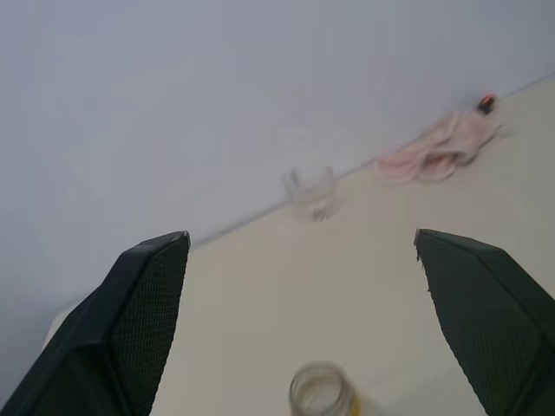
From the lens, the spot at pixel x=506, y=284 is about 2.6 in away.
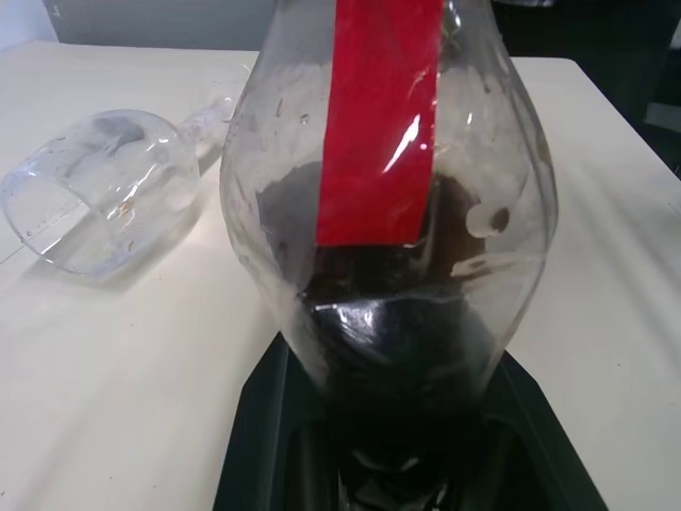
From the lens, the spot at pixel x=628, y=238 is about 9.0 in away.
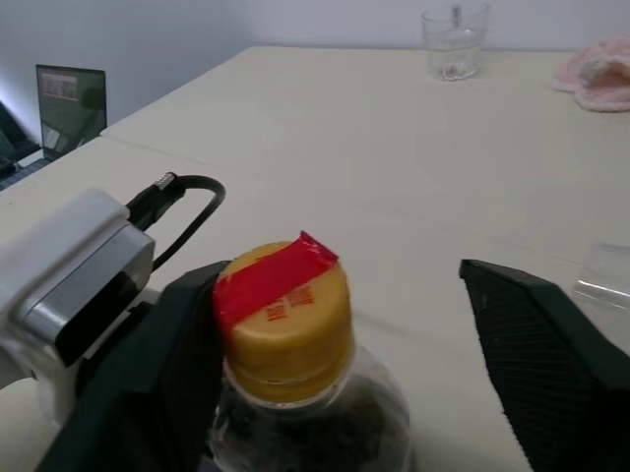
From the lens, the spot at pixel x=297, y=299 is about 3.2 in away.
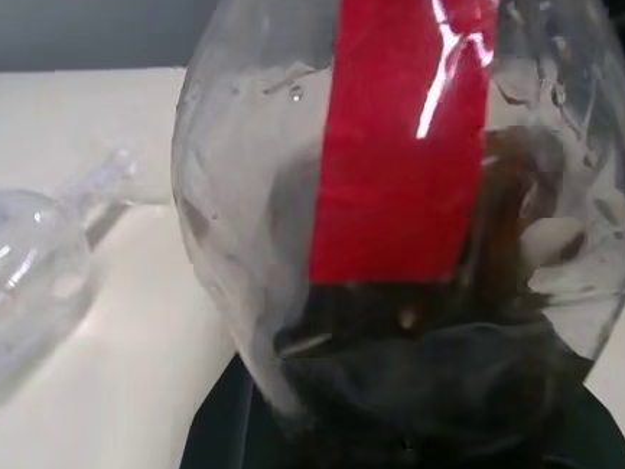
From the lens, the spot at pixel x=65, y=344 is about 8.5 in away.
